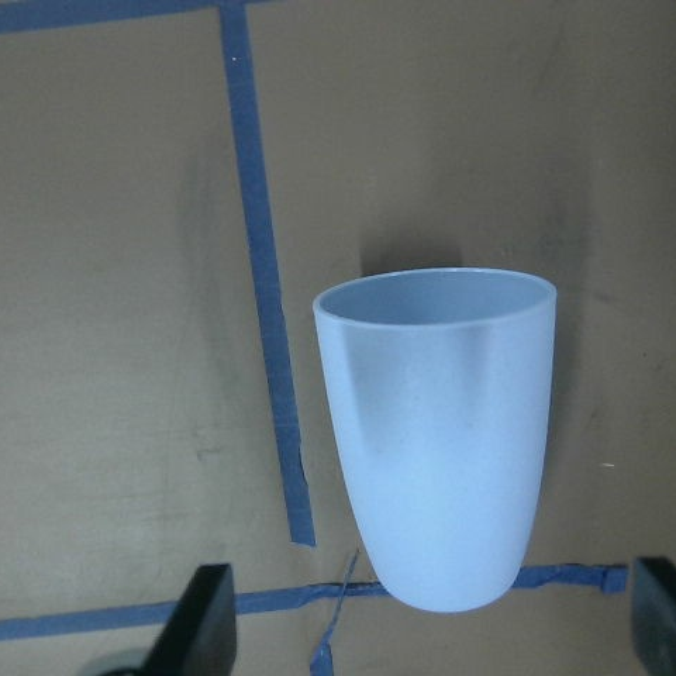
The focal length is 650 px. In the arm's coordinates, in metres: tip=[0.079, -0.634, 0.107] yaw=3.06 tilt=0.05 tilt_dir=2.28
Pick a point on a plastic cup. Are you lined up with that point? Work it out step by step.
Plastic cup: pixel (438, 355)
Spot straight below the gripper: (414, 504)
Offset right in the picture ≈ 0.006 m
Offset up in the picture ≈ 0.049 m
Picture right, in the arm's axes = (cos(yaw), sin(yaw)) = (cos(3.06), sin(3.06)) = (-0.997, 0.082)
Picture up, in the arm's axes = (-sin(yaw), cos(yaw)) = (-0.082, -0.997)
Move = offset right × picture right + offset up × picture up = 0.006 × (-0.997, 0.082) + 0.049 × (-0.082, -0.997) = (-0.010, -0.048) m
Goal = tip + move = (0.079, -0.634) + (-0.010, -0.048) = (0.069, -0.682) m
Distance to move = √((-0.010)² + (-0.048)²) = 0.049 m
Lined up (within 0.02 m)? 0.049 ≥ 0.02, so no
